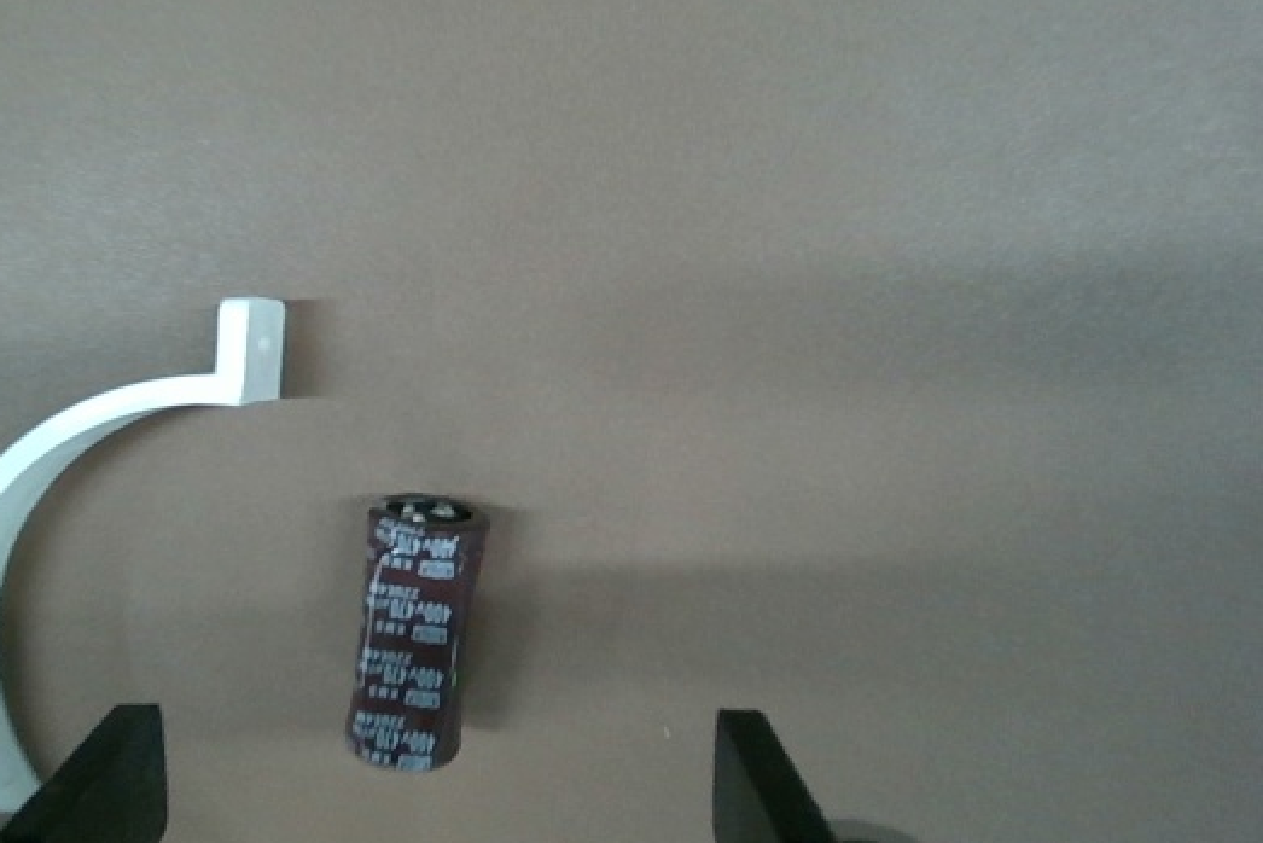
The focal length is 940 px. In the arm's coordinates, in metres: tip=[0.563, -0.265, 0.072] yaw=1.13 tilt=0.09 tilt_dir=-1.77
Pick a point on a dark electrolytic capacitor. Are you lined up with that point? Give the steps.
Dark electrolytic capacitor: pixel (418, 631)
Going straight down, the gripper lands at: (484, 611)
Error right in the picture ~ -0.013 m
Error up in the picture ~ 0.004 m
Picture right, in the arm's axes = (cos(yaw), sin(yaw)) = (cos(1.13), sin(1.13)) = (0.427, 0.904)
Picture up, in the arm's axes = (-sin(yaw), cos(yaw)) = (-0.904, 0.427)
Move = error right * picture right + error up * picture up = -0.013 * (0.427, 0.904) + 0.004 * (-0.904, 0.427) = (-0.009, -0.010) m
New position = tip + move = (0.563, -0.265) + (-0.009, -0.010) = (0.554, -0.275) m
Length of the move = sqrt((-0.009)**2 + (-0.010)**2) = 0.013 m
Lined up (within 0.02 m)? 0.013 < 0.02, so yes
